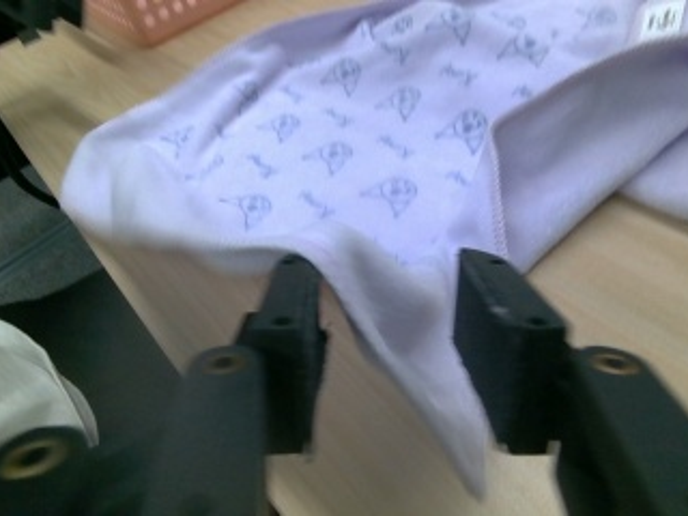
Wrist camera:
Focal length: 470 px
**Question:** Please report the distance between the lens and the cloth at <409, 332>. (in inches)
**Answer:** 5.9 inches

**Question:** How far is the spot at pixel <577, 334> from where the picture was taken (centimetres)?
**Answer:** 18.0 centimetres

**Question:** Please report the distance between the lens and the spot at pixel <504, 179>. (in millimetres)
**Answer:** 211 millimetres

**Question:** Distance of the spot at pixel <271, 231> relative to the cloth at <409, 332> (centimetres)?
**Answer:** 11.0 centimetres

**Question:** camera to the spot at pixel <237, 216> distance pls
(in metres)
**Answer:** 0.246 metres

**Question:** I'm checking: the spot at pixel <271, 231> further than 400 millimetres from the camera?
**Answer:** no

